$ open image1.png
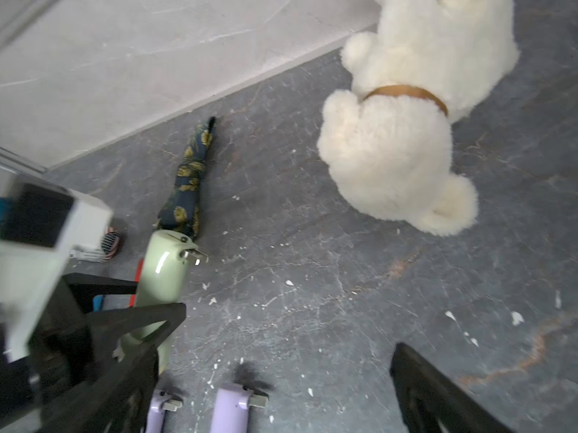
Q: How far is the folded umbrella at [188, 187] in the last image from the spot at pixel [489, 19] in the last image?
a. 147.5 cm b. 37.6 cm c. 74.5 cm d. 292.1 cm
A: b
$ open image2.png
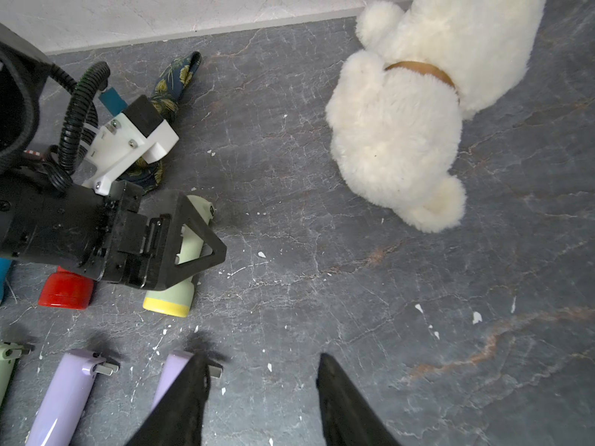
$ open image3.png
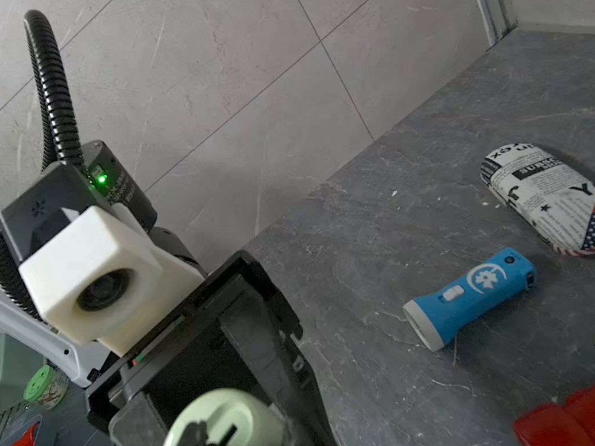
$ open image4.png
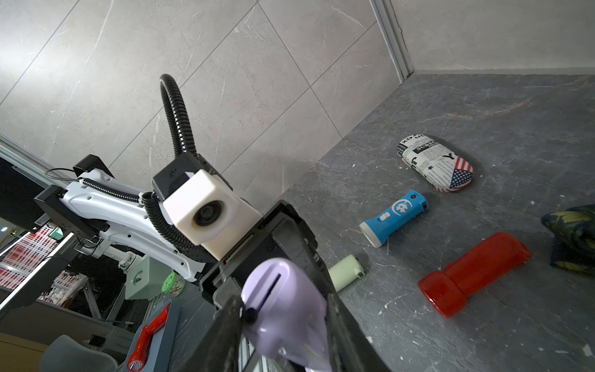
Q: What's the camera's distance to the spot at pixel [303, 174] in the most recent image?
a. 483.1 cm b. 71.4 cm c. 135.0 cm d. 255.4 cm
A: b
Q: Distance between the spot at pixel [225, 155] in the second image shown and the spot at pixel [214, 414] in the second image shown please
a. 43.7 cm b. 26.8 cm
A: b
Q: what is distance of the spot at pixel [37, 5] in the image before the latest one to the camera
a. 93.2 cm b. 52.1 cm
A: b
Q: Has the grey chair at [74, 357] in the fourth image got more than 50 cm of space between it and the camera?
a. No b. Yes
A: b
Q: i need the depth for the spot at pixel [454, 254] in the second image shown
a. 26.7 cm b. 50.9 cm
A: a
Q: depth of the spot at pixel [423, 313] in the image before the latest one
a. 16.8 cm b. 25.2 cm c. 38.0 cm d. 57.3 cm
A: c
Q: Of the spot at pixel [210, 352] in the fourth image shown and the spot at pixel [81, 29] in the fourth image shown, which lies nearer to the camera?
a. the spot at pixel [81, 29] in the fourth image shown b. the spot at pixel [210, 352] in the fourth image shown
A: b
